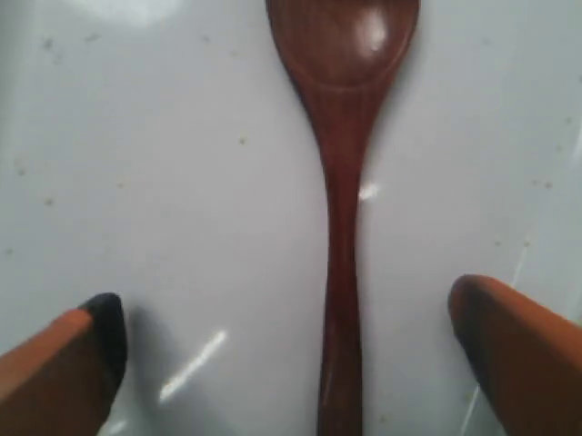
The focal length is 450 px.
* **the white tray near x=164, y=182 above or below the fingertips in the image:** above
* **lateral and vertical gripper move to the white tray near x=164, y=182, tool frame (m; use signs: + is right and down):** -0.039, -0.032
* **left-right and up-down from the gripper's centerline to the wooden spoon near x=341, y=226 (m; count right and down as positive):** 0.013, -0.023
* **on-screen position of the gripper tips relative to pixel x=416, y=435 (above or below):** above
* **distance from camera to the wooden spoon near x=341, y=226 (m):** 0.125
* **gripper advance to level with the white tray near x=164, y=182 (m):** 0.028
